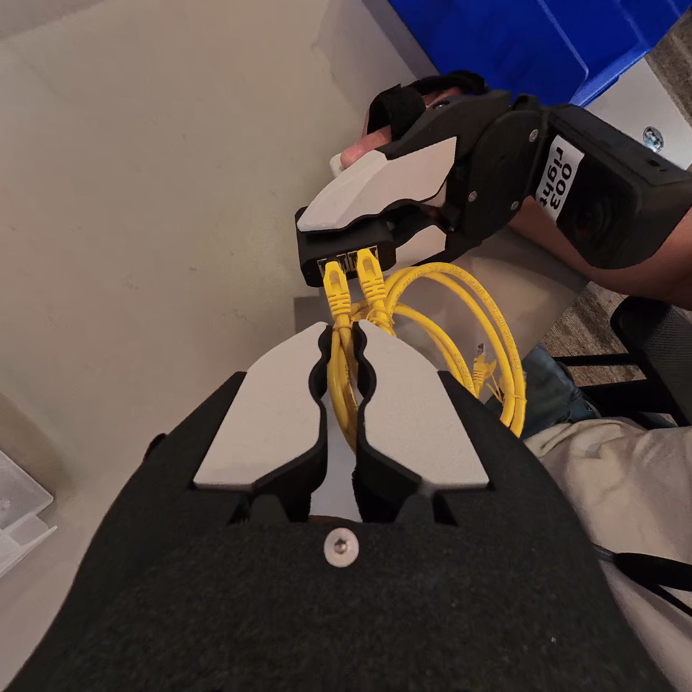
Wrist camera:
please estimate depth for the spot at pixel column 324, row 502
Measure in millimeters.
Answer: 251 millimeters
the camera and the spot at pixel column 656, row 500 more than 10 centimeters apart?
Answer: yes
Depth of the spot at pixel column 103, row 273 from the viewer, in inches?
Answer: 8.9 inches
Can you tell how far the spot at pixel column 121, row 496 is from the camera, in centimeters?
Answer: 6.0 centimeters
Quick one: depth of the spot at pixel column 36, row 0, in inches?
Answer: 9.1 inches
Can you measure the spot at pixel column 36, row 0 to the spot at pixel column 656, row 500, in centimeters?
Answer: 65.2 centimeters
